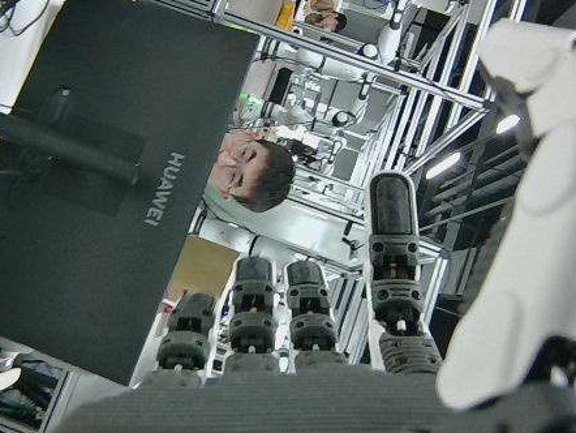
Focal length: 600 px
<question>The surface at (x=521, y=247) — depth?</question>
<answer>It's 10.4 cm away.</answer>
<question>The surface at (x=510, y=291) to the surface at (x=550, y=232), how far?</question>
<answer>Somewhere around 1.2 cm.</answer>
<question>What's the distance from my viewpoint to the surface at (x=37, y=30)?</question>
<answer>Depth: 103.7 cm.</answer>
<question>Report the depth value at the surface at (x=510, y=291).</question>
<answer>I'd estimate 10.2 cm.</answer>
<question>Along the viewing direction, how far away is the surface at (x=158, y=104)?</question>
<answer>Approximately 85.6 cm.</answer>
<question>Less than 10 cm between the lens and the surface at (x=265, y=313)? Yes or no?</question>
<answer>no</answer>
